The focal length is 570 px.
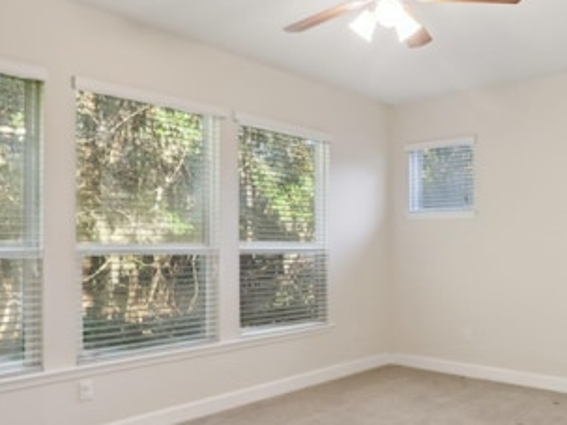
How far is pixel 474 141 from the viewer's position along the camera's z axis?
5.15 m

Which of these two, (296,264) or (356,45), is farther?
(296,264)

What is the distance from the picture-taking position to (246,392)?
4.46 meters

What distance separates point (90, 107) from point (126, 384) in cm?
177

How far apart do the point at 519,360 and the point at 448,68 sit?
2584 mm

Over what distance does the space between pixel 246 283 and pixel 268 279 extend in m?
0.24

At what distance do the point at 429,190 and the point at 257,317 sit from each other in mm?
2174

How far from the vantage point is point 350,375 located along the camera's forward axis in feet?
17.3

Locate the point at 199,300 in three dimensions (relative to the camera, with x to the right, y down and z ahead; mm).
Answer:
(-595, 656, 4335)

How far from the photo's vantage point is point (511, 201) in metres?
4.86

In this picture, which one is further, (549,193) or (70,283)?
(549,193)

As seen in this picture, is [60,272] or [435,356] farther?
[435,356]

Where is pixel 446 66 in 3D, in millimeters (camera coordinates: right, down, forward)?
(1328, -1175, 4556)

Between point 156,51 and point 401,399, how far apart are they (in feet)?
10.3

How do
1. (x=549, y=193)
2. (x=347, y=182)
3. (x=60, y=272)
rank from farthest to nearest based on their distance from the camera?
(x=347, y=182) > (x=549, y=193) > (x=60, y=272)

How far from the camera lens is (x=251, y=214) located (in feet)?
15.4

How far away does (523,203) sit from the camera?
4783mm

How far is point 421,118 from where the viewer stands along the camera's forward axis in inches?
221

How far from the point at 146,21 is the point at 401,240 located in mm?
3120

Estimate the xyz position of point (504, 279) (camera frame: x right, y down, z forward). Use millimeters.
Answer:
(1984, 604, 4892)

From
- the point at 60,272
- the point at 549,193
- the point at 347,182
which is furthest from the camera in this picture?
the point at 347,182

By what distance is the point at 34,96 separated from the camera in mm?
3602

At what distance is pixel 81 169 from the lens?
3.76 m
